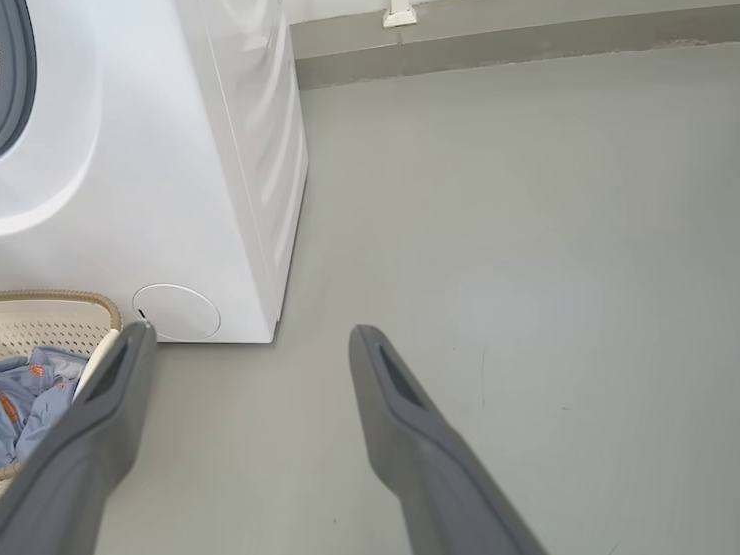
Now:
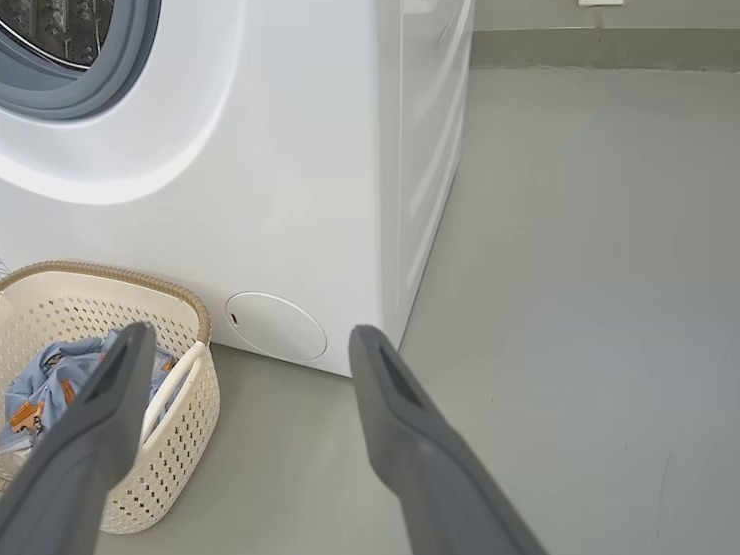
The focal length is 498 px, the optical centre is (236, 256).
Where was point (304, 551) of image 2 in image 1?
[226, 482]
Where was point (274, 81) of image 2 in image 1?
[132, 113]
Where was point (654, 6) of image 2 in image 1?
[441, 21]
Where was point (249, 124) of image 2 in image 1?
[120, 147]
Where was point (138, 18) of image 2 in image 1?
[20, 78]
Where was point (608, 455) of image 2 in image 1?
[437, 356]
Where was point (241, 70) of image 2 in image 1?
[106, 108]
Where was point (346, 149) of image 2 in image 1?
[194, 155]
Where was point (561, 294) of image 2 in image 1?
[394, 250]
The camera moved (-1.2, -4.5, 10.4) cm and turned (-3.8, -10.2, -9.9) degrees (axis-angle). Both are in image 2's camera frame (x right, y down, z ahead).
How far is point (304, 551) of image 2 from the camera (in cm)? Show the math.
In image 1: (226, 482)
Lens distortion: small
Corrected for the turn = (226, 482) rotated by (3.8, 10.2, 9.9) degrees = (279, 447)
Shift in y = 447 - 551 = -104 px
Pixels from centre = 447 - 256 = 191 px
Depth = (focal length * move down - pixels from centre * move ahead) / shift = (498 * (-4.5) - 191 * 10.4) / (-104) = (-2241 - 1986.4) / (-104) = -4227.4 / (-104) = 40.6 cm
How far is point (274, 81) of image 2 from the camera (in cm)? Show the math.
In image 1: (132, 113)
Lens distortion: small
Corrected for the turn = (132, 113) rotated by (3.8, 10.2, 9.9) degrees = (249, 71)
Shift in x = 249 - 274 = -25 px
Pixels from centre = 249 - 236 = 13 px
Depth = (focal length * move right - pixels from centre * move ahead) / shift = (498 * (-1.2) - 13 * 10.4) / (-25) = (-597.6 - 135.2) / (-25) = -732.8 / (-25) = 29.3 cm
